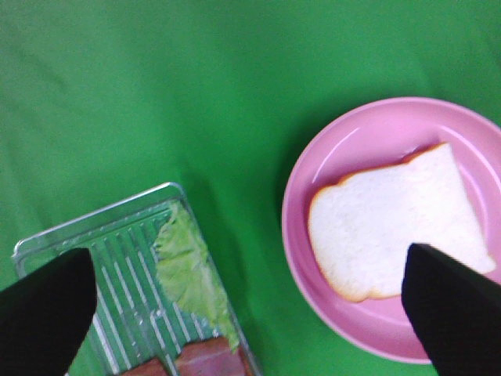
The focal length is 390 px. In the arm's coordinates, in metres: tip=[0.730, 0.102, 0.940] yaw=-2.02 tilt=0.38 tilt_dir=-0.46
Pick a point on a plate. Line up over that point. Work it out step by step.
Plate: pixel (374, 135)
Where the gripper would land: (241, 212)
Offset right in the image ≈ 0.111 m
Offset up in the image ≈ 0.068 m
Image right, in the arm's axes = (cos(yaw), sin(yaw)) = (cos(-2.02), sin(-2.02)) = (-0.434, -0.901)
Image up, in the arm's axes = (-sin(yaw), cos(yaw)) = (0.901, -0.434)
Move = offset right · image right + offset up · image up = 0.111 · (-0.434, -0.901) + 0.068 · (0.901, -0.434) = (0.013, -0.130) m
Goal = tip + move = (0.730, 0.102) + (0.013, -0.130) = (0.743, -0.028) m
Length of the move = √(0.013² + (-0.130)²) = 0.131 m
Lined up to begin with (within 0.02 m)? 0.131 ≥ 0.02, so no
